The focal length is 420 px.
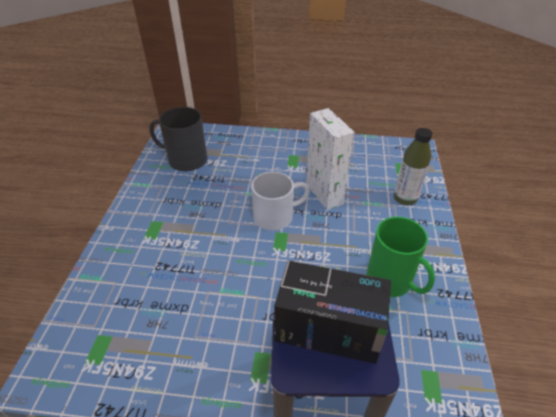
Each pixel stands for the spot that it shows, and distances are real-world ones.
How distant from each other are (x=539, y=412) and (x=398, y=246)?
82.8 centimetres

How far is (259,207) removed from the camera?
2.568 ft

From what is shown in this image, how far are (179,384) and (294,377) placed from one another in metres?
0.216

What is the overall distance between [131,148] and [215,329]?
1559 mm

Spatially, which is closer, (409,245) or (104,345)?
(104,345)

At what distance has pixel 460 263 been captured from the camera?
754 mm

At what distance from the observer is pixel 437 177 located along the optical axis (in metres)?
0.927

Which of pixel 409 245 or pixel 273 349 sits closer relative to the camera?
pixel 273 349

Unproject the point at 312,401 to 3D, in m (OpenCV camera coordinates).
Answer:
(0.048, 0.269, 0.582)

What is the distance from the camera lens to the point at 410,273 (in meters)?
0.662

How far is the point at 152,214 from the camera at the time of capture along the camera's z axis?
84.7 cm

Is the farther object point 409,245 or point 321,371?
point 409,245

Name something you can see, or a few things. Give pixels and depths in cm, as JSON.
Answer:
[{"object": "box", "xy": [329, 157], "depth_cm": 77.2}, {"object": "mug", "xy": [399, 263], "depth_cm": 63.9}]

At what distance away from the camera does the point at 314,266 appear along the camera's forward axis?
19.00 inches

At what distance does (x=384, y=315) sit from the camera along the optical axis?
1.430ft

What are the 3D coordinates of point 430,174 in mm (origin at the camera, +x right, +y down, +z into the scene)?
(345, -76, 934)

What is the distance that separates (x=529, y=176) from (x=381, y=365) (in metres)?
1.748

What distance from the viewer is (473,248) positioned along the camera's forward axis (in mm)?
1563
